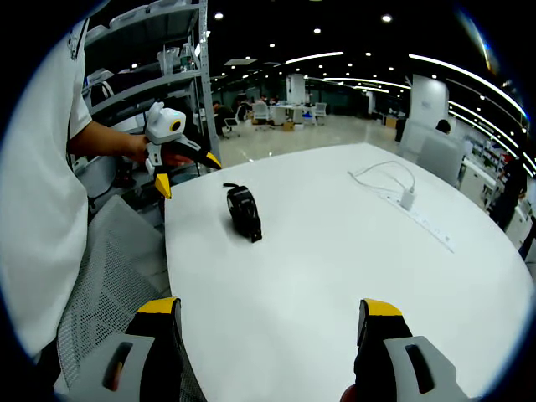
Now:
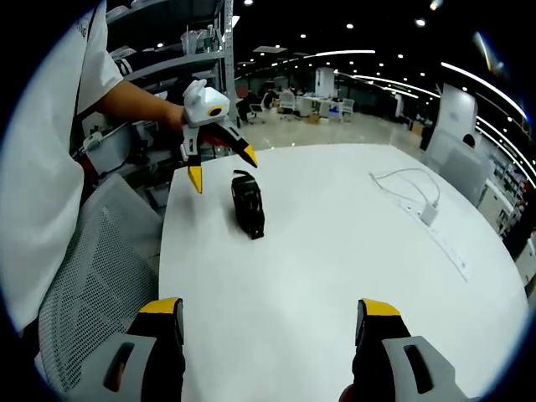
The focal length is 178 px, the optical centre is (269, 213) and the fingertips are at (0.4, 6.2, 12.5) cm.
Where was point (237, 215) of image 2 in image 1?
[234, 223]
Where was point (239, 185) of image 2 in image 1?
[234, 195]
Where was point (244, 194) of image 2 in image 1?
[241, 203]
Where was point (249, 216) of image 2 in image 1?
[247, 222]
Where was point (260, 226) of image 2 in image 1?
[257, 229]
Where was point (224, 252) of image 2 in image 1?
[228, 257]
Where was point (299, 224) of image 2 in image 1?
[291, 225]
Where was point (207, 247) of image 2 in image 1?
[210, 255]
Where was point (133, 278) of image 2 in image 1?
[145, 293]
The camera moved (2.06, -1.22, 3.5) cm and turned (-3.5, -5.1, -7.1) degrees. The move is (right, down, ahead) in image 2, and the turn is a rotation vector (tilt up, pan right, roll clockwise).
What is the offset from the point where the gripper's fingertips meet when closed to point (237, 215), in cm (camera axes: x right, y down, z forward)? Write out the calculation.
Same point in image 1: (234, 223)
Lens distortion: small
With the camera's turn undone = (234, 223) rotated by (3.5, 5.1, 7.1) degrees = (250, 209)
Shift in x = 250 − 237 = 13 px
Pixels from centre = 250 − 269 = -19 px
Depth = (focal length × move right − pixels from centre × move ahead) ÷ shift = (178 × 2.06 − (-19) × 3.5) ÷ 13 = (366.68 − (-66.5)) ÷ 13 = 433.18 ÷ 13 = 33.3 cm
Right of the camera ≈ -6.2 cm
Down from the camera ≈ 0.4 cm
From the fingertips = (right, down, depth) − fingertips = (-6.2, 0.4, 33.3) − (0.4, 6.2, 12.5) = (-6.6, -5.8, 20.8) cm
Between the fingers? no
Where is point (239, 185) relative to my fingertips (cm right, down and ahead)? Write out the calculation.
Same point in image 1: (234, 195)
Lens distortion: small
With the camera's turn undone = (234, 195) rotated by (3.5, 5.1, 7.1) degrees = (253, 181)
Shift in x = 253 − 239 = 14 px
Pixels from centre = 253 − 269 = -16 px
Depth = (focal length × move right − pixels from centre × move ahead) ÷ shift = (178 × 2.06 − (-16) × 3.5) ÷ 14 = (366.68 − (-56)) ÷ 14 = 422.68 ÷ 14 = 30.2 cm
Right of the camera ≈ -5.3 cm
Down from the camera ≈ -4.8 cm
From the fingertips = (right, down, depth) − fingertips = (-5.3, -4.8, 30.2) − (0.4, 6.2, 12.5) = (-5.7, -11.0, 17.7) cm
Between the fingers? no
